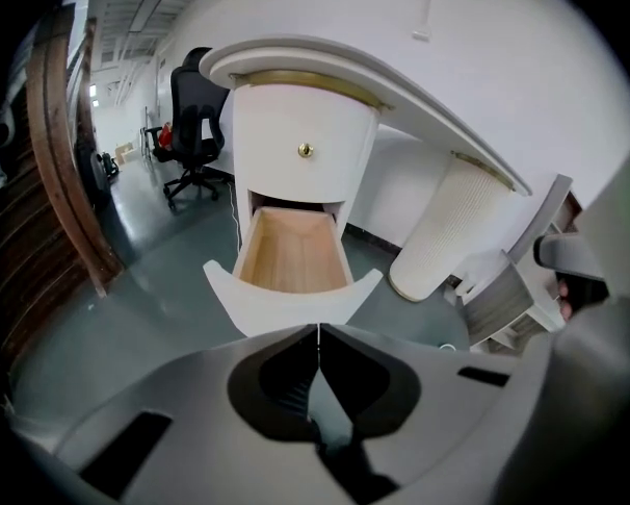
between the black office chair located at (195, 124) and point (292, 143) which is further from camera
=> black office chair located at (195, 124)
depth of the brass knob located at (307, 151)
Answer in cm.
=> 25.4
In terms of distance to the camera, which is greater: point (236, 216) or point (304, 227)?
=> point (236, 216)
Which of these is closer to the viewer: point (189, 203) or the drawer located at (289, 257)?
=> drawer located at (289, 257)
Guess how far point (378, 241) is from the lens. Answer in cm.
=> 101.6
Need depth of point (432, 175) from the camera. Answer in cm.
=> 65.2
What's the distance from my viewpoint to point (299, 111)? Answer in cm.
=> 21.3
